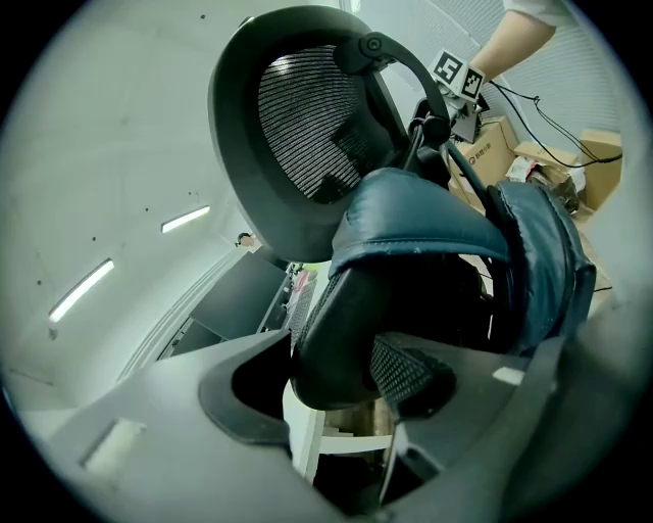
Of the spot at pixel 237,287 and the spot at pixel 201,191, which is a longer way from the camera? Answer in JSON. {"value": "spot at pixel 201,191"}
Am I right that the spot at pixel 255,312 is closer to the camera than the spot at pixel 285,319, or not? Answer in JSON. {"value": true}
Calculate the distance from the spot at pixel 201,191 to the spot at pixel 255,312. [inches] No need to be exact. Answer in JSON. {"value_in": 135}
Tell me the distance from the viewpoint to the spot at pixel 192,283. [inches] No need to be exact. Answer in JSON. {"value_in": 100}
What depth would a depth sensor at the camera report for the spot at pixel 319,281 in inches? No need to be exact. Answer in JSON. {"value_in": 33}
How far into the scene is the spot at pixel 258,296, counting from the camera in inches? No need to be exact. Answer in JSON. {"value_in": 30}
